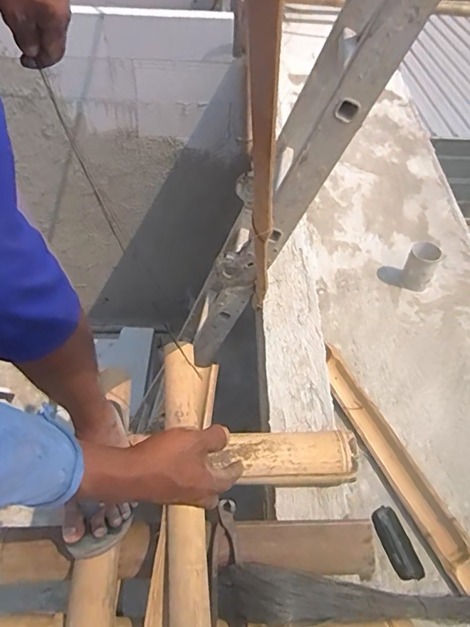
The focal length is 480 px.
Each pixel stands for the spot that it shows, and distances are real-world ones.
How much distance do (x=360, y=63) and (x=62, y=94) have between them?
201.1 cm

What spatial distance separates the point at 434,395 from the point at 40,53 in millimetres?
953

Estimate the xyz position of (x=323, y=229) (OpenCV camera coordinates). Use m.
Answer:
(0.255, -0.243, 1.373)

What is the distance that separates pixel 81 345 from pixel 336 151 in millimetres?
491

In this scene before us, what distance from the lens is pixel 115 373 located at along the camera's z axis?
2.879 feet

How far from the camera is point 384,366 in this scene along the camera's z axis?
1.079 metres

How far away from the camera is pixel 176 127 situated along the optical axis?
2.390m

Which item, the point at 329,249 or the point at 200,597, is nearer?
the point at 200,597

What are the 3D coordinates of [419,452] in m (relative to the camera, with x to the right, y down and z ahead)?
(0.370, 0.277, 0.954)

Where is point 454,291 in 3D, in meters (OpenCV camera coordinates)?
(0.571, -0.056, 1.239)

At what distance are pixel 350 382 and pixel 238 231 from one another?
0.495 meters

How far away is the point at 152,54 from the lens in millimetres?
2161

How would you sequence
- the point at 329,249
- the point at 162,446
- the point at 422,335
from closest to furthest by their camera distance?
the point at 162,446 → the point at 422,335 → the point at 329,249

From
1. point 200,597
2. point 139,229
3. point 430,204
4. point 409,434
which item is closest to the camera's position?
point 200,597

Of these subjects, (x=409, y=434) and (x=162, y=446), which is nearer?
(x=162, y=446)

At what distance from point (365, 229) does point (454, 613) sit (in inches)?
38.20

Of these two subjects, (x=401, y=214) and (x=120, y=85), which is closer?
(x=401, y=214)

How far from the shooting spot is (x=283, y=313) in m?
1.088

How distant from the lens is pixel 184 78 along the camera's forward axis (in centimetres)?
222.3

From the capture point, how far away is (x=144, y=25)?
215.6cm

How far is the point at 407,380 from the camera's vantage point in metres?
1.059

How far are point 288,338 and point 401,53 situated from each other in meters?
0.584

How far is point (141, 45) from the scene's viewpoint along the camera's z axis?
2.154 metres
